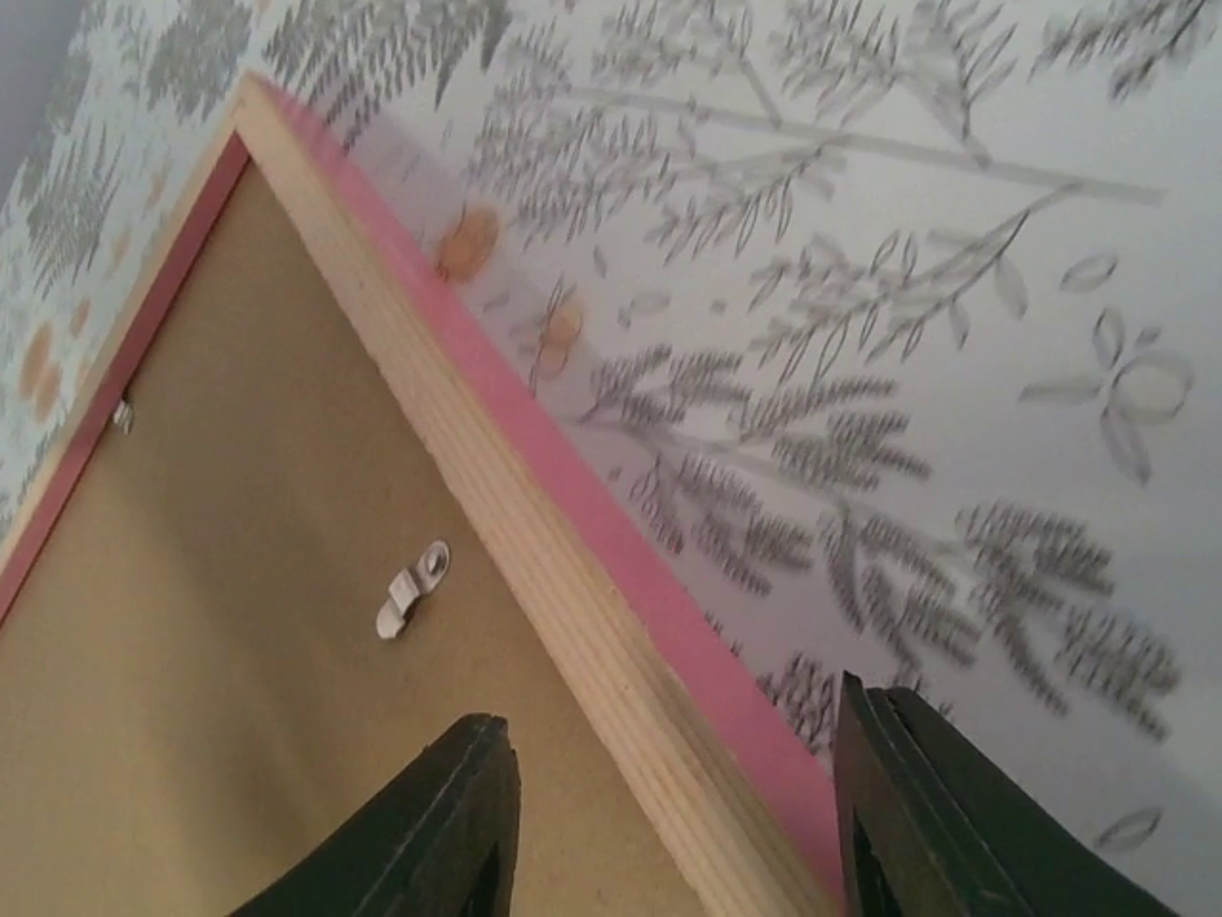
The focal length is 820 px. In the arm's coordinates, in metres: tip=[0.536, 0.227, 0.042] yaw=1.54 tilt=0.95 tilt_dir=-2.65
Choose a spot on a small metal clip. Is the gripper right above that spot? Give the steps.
Small metal clip: pixel (417, 577)
Where the gripper would land: (735, 757)
Error right in the image ~ -0.076 m
Error up in the image ~ 0.033 m
Image right, in the arm's axes = (cos(yaw), sin(yaw)) = (cos(1.54), sin(1.54)) = (0.031, 1.000)
Image up, in the arm's axes = (-sin(yaw), cos(yaw)) = (-1.000, 0.031)
Move = error right * image right + error up * image up = -0.076 * (0.031, 1.000) + 0.033 * (-1.000, 0.031) = (-0.035, -0.075) m
Goal = tip + move = (0.536, 0.227) + (-0.035, -0.075) = (0.501, 0.152) m
Distance to move = sqrt((-0.035)**2 + (-0.075)**2) = 0.083 m
Lined up (within 0.02 m)? 0.083 >= 0.02, so no
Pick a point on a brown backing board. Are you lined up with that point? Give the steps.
Brown backing board: pixel (193, 707)
Where the gripper would land: (735, 757)
Error right in the image ~ -0.168 m
Error up in the image ~ 0.010 m
Image right, in the arm's axes = (cos(yaw), sin(yaw)) = (cos(1.54), sin(1.54)) = (0.031, 1.000)
Image up, in the arm's axes = (-sin(yaw), cos(yaw)) = (-1.000, 0.031)
Move = error right * image right + error up * image up = -0.168 * (0.031, 1.000) + 0.010 * (-1.000, 0.031) = (-0.015, -0.168) m
Goal = tip + move = (0.536, 0.227) + (-0.015, -0.168) = (0.521, 0.059) m
Distance to move = sqrt((-0.015)**2 + (-0.168)**2) = 0.169 m
Lined up (within 0.02 m)? 0.169 >= 0.02, so no
